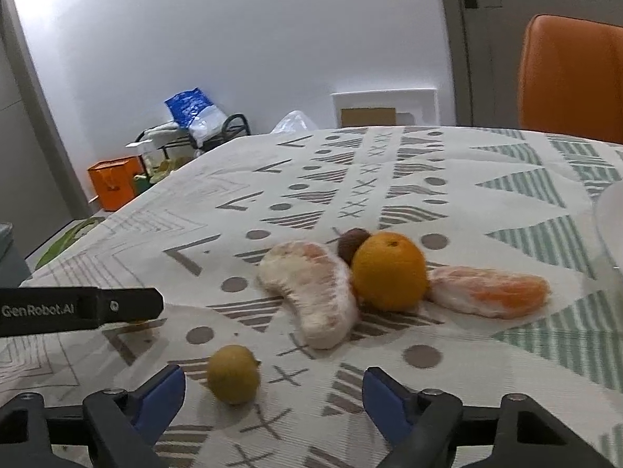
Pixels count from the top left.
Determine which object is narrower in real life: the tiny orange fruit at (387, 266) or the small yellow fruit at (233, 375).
small yellow fruit
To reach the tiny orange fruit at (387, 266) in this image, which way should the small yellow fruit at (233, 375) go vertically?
up
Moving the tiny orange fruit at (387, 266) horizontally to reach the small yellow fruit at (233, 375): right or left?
left
